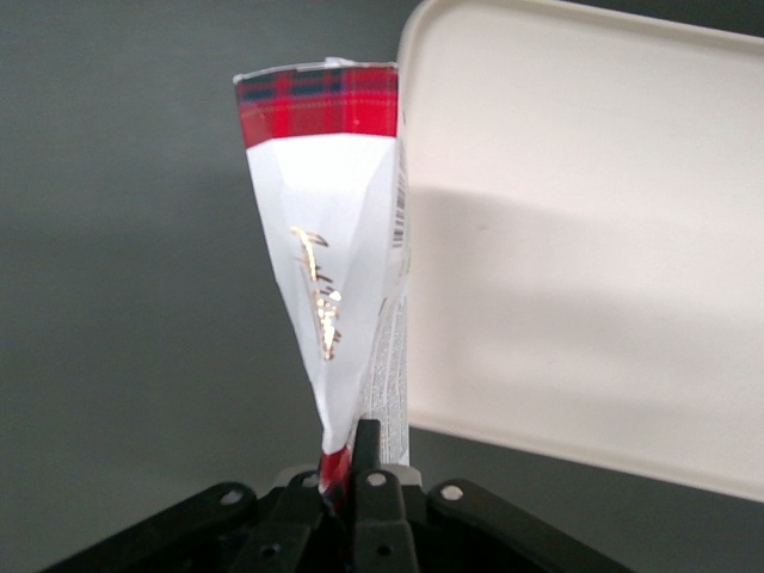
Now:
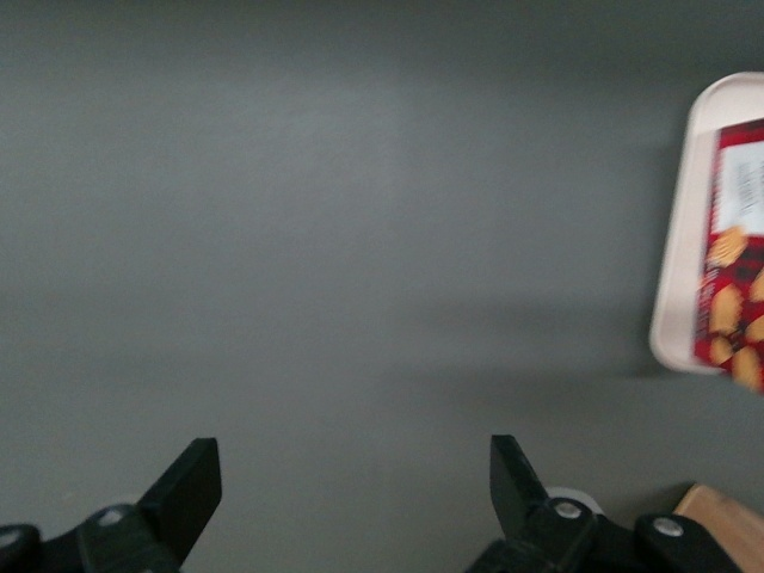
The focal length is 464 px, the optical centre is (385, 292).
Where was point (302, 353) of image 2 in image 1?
out of view
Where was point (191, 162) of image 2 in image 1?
out of view
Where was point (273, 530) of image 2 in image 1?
out of view
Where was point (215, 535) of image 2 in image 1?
out of view
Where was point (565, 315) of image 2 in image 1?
[234, 322]
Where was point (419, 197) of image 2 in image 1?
[27, 121]
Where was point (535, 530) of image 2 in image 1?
on the gripper
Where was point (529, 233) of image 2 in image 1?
[184, 195]
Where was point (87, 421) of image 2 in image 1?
out of view
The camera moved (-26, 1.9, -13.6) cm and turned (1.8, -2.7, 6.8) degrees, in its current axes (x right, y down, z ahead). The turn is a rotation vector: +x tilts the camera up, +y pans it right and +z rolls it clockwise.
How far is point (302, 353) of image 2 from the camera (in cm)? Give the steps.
Same point in image 1: out of view, so can't triangulate
Estimated depth: about 48.5 cm
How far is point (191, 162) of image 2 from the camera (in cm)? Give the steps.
Same point in image 1: out of view, so can't triangulate
Estimated depth: about 46.0 cm
